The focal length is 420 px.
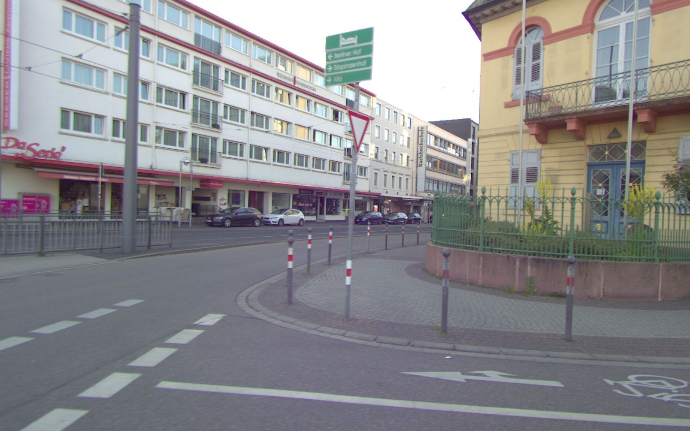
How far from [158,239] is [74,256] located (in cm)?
532

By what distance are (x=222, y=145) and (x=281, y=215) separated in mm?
7639

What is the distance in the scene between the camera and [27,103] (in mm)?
23484

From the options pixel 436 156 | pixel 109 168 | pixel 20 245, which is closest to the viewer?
pixel 20 245

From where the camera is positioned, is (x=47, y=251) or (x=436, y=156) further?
(x=436, y=156)

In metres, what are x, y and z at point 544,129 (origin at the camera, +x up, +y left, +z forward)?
(2.81, -6.76, 14.27)

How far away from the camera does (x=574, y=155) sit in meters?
13.5

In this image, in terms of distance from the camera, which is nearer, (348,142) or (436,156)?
(348,142)

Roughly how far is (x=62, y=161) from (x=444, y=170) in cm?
6474

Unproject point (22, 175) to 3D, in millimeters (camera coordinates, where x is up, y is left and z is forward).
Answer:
(2131, 17871, 23436)

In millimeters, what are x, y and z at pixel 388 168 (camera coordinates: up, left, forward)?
(6419, -6103, 59709)

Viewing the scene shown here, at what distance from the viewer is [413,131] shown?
2615 inches

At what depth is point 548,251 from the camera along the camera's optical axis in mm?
7511

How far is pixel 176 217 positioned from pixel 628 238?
2544 cm

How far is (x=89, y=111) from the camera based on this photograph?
2636cm

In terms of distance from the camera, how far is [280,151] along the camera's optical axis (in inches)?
1635

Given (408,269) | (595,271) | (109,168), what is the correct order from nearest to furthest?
(595,271) < (408,269) < (109,168)

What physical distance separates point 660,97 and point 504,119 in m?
5.02

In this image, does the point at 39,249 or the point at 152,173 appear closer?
the point at 39,249

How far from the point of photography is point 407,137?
2553 inches

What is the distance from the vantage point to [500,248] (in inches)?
312

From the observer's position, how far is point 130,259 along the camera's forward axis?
9.78 metres

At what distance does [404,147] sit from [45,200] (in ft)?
159
